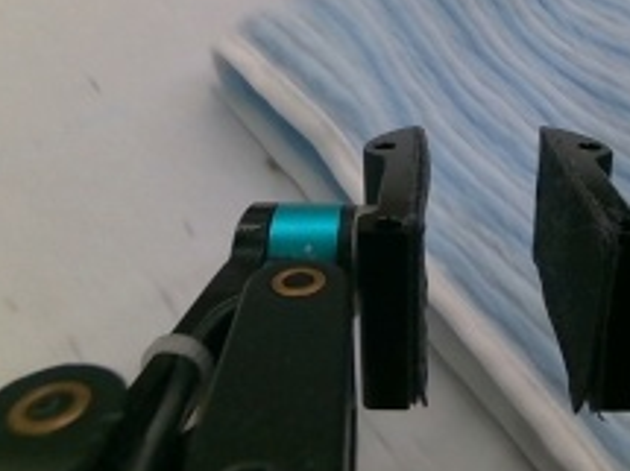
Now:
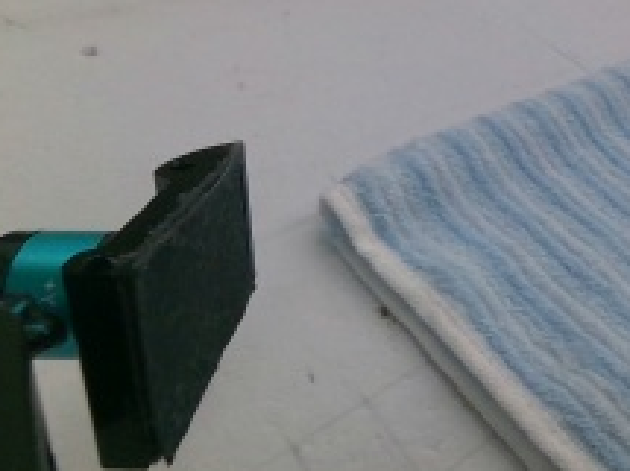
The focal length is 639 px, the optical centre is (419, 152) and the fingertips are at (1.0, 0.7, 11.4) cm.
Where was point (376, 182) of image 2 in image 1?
[282, 27]
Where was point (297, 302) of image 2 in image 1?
[180, 159]
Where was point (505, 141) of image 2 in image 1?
out of view
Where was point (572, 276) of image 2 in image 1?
[476, 127]
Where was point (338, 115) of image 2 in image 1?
out of view
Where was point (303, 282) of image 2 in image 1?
[189, 140]
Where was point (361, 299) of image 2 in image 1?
[249, 153]
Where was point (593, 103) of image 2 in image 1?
out of view
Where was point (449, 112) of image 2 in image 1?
out of view
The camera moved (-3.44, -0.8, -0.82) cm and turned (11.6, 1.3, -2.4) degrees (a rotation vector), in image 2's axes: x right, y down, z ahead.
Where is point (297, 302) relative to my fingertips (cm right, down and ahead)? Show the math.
In image 1: (180, 159)
Lens distortion: small
Without the rotation = (180, 159) rotated by (-11.6, -1.3, 2.4) degrees = (155, 280)
Shift in x = 155 − 297 = -142 px
Pixels from centre = 155 − 419 = -264 px
Depth = (focal length × move right − pixels from centre × move ahead) ÷ shift = (639 × (-3.44) − (-264) × (-0.82)) ÷ (-142) = (-2198.16 − 216.48) ÷ (-142) = -2414.64 ÷ (-142) = 17.0 cm
Right of the camera = (x − centre x) × depth ÷ focal length = (297 − 419) × 17.0 ÷ 639 = -3.2 cm
Down from the camera = (y − centre y) × depth ÷ focal length = (302 − 152) × 17.0 ÷ 639 = 4.0 cm
From the fingertips = (right, down, depth) − fingertips = (-3.2, 4.0, 17.0) − (1.0, 0.7, 11.4) = (-4.2, 3.3, 5.6) cm
Between the fingers? no
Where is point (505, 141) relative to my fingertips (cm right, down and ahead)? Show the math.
In image 1: out of view, so can't triangulate
Estimated depth ≈ 23.1 cm
Right of the camera = (x − centre x) × depth ÷ focal length = (505 − 419) × 23.1 ÷ 639 = 3.1 cm
Down from the camera = (y − centre y) × depth ÷ focal length = (141 − 152) × 23.1 ÷ 639 = -0.4 cm
From the fingertips = (right, down, depth) − fingertips = (3.1, -0.4, 23.1) − (1.0, 0.7, 11.4) = (2.1, -1.1, 11.7) cm
Between the fingers? no
